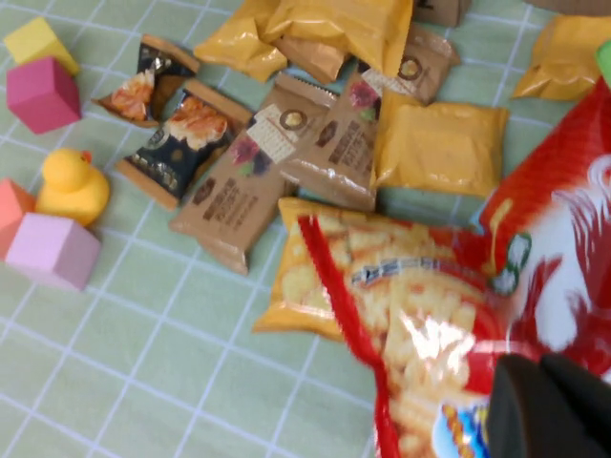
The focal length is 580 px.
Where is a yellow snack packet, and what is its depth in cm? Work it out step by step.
Pixel: (234, 47)
Edges: (229, 19), (278, 70)
Size in pixels = sqrt((278 - 229)^2 + (70 - 19)^2) = 71 px
Actual size ≈ 4.7 cm
Depth = focal length * actual size / size in pixels = 580 * 4.7 / 71 = 38.4 cm
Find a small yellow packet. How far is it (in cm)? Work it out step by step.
Pixel: (437, 147)
Edges: (377, 138), (501, 154)
Size in pixels = sqrt((501 - 377)^2 + (154 - 138)^2) = 125 px
Actual size ≈ 7.5 cm
Depth = focal length * actual size / size in pixels = 580 * 7.5 / 125 = 34.8 cm
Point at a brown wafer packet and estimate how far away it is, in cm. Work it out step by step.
Pixel: (232, 209)
Edges: (207, 249), (315, 87)
Size in pixels = sqrt((315 - 207)^2 + (249 - 87)^2) = 195 px
Actual size ≈ 13.0 cm
Depth = focal length * actual size / size in pixels = 580 * 13.0 / 195 = 38.7 cm
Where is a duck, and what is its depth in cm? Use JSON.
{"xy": [74, 191], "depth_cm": 37.4}
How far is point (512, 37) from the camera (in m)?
0.397
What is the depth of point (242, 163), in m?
0.368
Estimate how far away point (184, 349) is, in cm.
34.4
